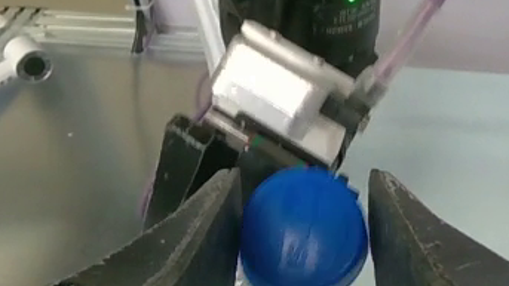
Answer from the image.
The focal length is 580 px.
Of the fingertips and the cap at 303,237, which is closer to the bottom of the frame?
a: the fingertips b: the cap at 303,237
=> b
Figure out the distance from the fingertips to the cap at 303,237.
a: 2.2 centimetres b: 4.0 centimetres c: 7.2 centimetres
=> a
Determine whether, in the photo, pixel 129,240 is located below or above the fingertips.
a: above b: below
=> b
